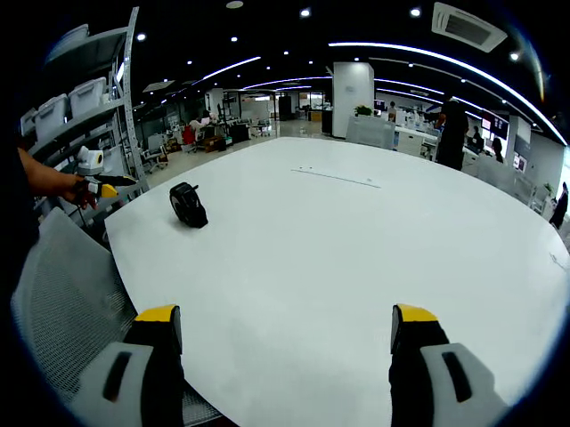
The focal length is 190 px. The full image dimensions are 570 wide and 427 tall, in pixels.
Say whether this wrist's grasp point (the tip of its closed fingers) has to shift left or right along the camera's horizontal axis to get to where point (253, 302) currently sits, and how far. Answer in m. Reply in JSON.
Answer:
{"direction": "left", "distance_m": 0.048}

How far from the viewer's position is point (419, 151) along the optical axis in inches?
88.50

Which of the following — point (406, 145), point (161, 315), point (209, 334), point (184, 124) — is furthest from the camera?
point (184, 124)

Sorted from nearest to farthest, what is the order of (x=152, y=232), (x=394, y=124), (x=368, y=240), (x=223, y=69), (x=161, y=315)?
1. (x=161, y=315)
2. (x=368, y=240)
3. (x=152, y=232)
4. (x=394, y=124)
5. (x=223, y=69)

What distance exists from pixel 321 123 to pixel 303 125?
653mm

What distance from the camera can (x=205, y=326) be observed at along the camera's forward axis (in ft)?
0.626

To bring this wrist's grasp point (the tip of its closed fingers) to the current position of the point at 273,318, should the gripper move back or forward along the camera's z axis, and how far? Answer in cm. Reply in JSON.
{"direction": "forward", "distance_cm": 7.8}

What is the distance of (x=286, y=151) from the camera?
851mm

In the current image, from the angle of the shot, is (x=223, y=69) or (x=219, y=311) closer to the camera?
(x=219, y=311)

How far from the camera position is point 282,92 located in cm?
529.2

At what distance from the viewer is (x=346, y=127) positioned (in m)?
4.904

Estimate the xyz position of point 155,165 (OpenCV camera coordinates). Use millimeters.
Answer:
(-3087, -1290, 3474)

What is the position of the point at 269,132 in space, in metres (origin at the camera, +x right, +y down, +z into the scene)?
(-0.546, -2.630, 5.172)

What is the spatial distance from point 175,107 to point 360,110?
5697 mm

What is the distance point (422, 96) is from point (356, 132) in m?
5.927

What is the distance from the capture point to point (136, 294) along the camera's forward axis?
0.216 m

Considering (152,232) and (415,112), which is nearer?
(152,232)

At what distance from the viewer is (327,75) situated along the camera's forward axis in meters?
4.652

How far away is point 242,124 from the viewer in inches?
186.20

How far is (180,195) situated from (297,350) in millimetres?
344

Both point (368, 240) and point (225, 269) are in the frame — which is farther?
point (368, 240)

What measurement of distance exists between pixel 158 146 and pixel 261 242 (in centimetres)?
475.2

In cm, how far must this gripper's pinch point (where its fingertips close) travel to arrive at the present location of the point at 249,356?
10.3

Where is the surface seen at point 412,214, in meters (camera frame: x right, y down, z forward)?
(0.290, -0.012, 0.368)

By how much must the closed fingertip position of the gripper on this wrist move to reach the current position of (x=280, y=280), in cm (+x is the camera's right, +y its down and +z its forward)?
(-1.3, 2.2, 12.7)

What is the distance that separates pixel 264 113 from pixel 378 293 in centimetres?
612.9

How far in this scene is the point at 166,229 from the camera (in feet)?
1.210
